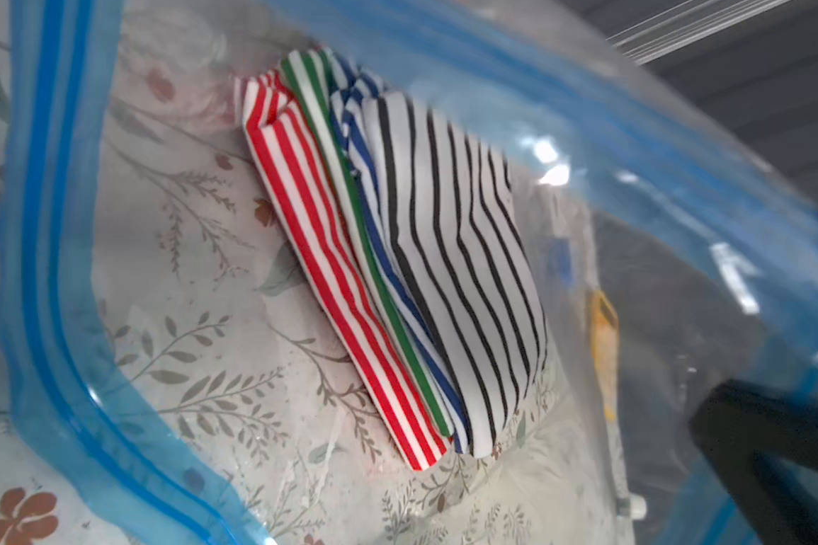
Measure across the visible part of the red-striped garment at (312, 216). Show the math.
Actual size ≈ 18.5 cm
Endpoints: (252, 78), (422, 468)
Size in the image = sqrt((422 - 252)^2 + (468 - 78)^2) = 425 px
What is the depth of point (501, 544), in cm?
33.8
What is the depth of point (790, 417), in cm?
10.0
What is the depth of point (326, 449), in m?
0.217
